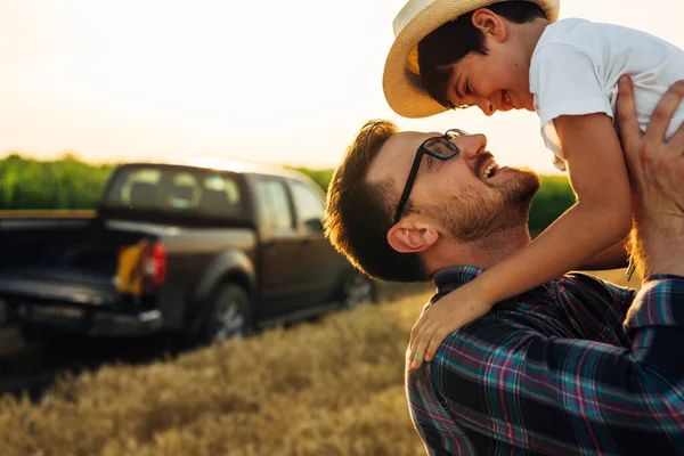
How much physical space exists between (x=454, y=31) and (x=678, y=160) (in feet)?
3.54

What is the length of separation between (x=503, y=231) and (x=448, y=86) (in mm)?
706

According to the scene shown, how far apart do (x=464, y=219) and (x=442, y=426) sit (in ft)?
2.11

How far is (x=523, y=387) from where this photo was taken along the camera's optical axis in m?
1.83

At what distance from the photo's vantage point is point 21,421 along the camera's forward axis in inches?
215

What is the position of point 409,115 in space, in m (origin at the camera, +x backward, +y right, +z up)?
(-3.26, 0.25, 0.41)

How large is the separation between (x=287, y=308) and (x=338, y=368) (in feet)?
9.98

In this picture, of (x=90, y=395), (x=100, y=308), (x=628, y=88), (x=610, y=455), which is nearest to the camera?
(x=610, y=455)

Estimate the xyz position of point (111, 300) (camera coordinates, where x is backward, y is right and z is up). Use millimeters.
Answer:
(-7398, -1930, -605)

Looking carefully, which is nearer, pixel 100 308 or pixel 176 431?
pixel 176 431

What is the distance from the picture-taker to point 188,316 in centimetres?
778

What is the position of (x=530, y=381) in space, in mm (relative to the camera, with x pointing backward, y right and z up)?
(-1823, 389, -316)

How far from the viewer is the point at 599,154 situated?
88.1 inches

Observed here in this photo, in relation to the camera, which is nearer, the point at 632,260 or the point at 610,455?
the point at 610,455

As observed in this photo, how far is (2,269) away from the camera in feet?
26.9

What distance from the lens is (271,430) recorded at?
5.07m

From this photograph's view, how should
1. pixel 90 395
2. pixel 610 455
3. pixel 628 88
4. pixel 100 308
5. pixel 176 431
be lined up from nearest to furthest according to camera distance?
pixel 610 455, pixel 628 88, pixel 176 431, pixel 90 395, pixel 100 308

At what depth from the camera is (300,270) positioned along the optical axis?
9828mm

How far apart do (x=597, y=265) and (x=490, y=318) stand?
72 cm

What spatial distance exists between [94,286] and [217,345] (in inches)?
45.9

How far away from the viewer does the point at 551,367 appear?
5.93 ft

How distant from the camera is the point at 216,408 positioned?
574 centimetres

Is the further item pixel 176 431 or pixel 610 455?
pixel 176 431
